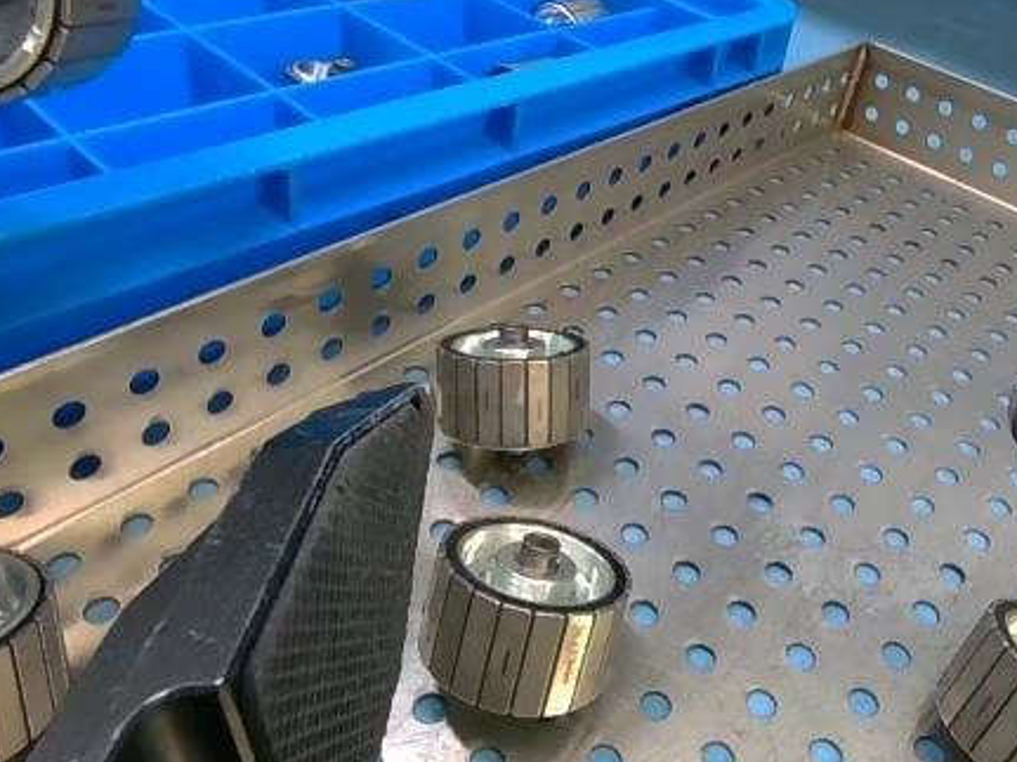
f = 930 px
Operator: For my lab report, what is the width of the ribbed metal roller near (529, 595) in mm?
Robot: 33
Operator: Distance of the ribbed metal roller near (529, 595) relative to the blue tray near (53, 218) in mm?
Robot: 113
